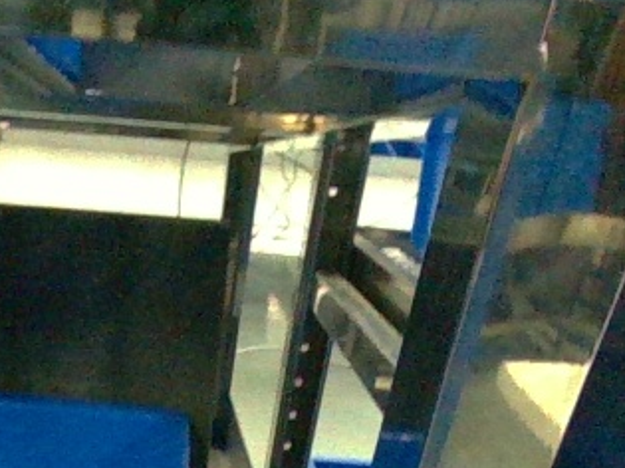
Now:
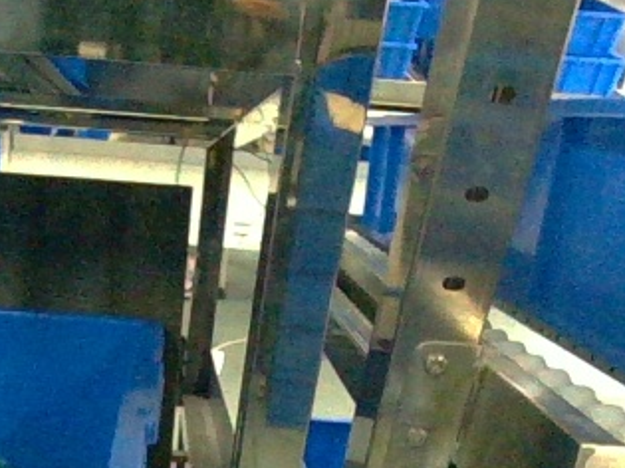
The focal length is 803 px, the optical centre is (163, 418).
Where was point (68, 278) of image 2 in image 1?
[56, 349]
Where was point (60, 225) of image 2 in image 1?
[44, 275]
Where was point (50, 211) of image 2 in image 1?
[29, 256]
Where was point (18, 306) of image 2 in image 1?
out of view
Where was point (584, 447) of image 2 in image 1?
out of view
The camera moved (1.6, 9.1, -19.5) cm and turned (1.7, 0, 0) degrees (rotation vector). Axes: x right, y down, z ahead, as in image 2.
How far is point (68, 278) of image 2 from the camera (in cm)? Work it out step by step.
Match in image 1: (56, 349)
Lens distortion: small
Without the rotation = (56, 349) rotated by (-1.7, 0, 0) degrees = (56, 373)
Shift in y = 373 − 278 = 95 px
Pixels from centre = 373 − 418 = -45 px
Depth = (focal length × move down − pixels from centre × move ahead) / shift = (803 × 9.1 − (-45) × (-19.5)) / 95 = (7307.3 − 877.5) / 95 = 6429.8 / 95 = 67.7 cm
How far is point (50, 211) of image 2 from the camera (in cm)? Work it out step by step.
Match in image 1: (29, 256)
Lens distortion: small
Without the rotation = (29, 256) rotated by (-1.7, 0, 0) degrees = (30, 281)
Shift in y = 281 − 211 = 70 px
Pixels from centre = 281 − 418 = -137 px
Depth = (focal length × move down − pixels from centre × move ahead) / shift = (803 × 9.1 − (-137) × (-19.5)) / 70 = (7307.3 − 2671.5) / 70 = 4635.8 / 70 = 66.2 cm
